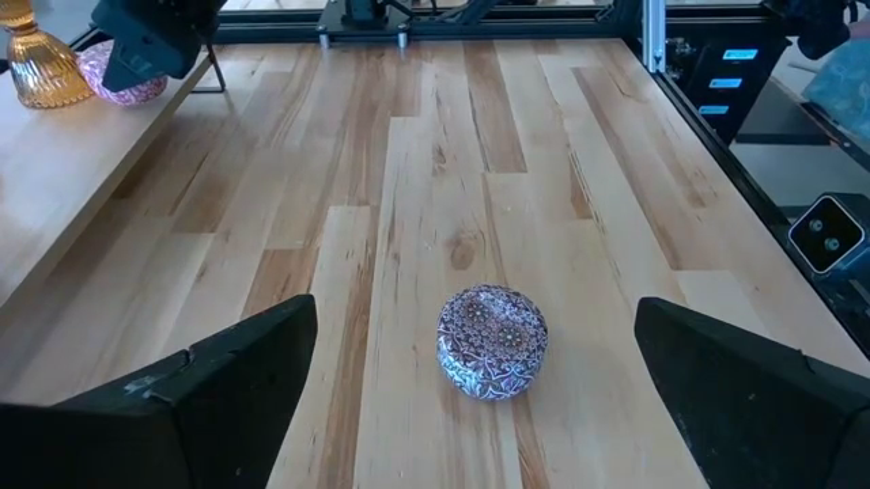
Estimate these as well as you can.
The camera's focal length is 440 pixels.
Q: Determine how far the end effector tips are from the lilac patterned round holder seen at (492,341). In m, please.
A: 0.137 m
